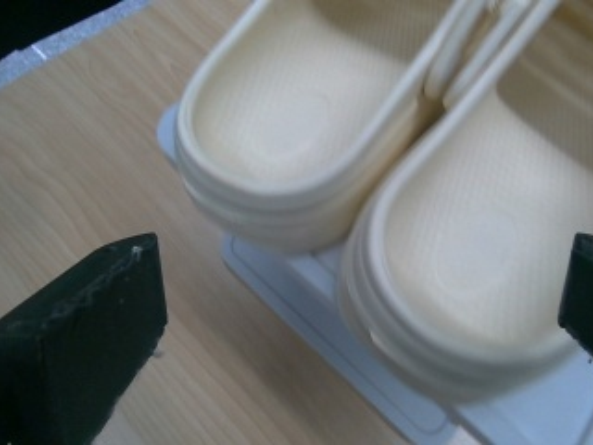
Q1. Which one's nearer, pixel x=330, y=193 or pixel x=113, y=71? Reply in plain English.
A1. The nearer one is pixel x=330, y=193.

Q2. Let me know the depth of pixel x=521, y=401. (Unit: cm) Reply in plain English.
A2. That's 14.4 cm.

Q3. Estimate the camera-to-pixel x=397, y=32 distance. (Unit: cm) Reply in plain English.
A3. That's 20.4 cm.

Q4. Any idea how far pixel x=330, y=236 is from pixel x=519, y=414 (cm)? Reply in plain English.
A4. Somewhere around 9.8 cm.

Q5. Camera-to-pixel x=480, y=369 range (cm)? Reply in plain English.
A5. 12.8 cm from the camera.

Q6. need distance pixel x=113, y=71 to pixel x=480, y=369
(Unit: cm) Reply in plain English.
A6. Roughly 47.7 cm.

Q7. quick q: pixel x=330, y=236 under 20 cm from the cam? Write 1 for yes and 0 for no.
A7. 1

